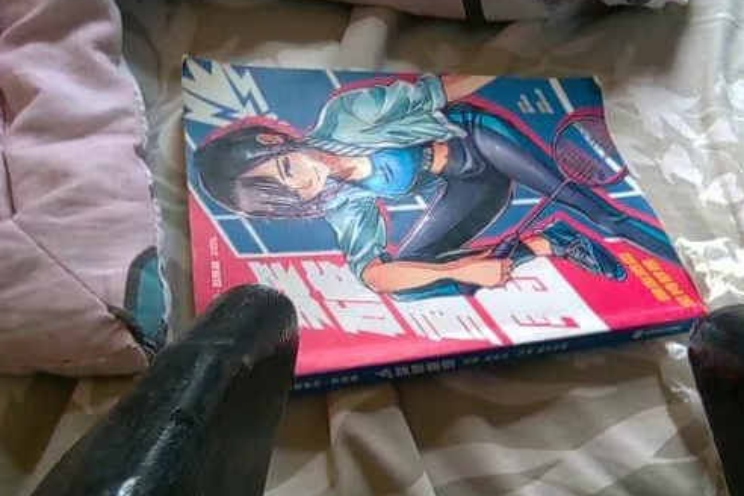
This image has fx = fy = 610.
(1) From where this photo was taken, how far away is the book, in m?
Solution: 0.254
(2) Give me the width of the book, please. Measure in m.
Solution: 0.200
